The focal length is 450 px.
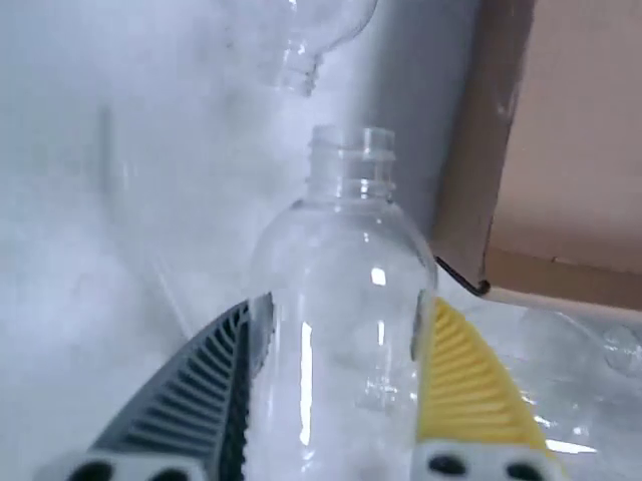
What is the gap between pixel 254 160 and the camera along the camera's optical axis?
17.3cm

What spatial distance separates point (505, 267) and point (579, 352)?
67mm

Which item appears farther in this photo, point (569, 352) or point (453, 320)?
point (569, 352)

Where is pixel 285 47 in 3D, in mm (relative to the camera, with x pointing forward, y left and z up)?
(168, 14, 72)

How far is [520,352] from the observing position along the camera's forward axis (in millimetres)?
193

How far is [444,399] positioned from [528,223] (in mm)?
115

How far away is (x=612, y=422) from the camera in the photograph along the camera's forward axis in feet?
0.67

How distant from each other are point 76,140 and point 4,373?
95 millimetres

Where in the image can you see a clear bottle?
(341, 252)

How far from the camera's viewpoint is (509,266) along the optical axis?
16.7cm

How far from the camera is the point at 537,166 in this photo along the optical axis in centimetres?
18.1

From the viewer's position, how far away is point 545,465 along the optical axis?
0.08 meters

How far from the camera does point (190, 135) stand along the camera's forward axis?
170 millimetres

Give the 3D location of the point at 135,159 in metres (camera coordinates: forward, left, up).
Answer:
(0.170, 0.070, 0.031)

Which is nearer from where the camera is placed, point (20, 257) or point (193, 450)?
point (193, 450)

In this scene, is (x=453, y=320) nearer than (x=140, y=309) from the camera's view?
Yes

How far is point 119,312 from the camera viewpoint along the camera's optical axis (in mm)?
177

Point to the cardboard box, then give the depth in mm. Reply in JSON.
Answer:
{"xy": [562, 150], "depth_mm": 181}

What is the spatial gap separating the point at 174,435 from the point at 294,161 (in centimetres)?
11.4
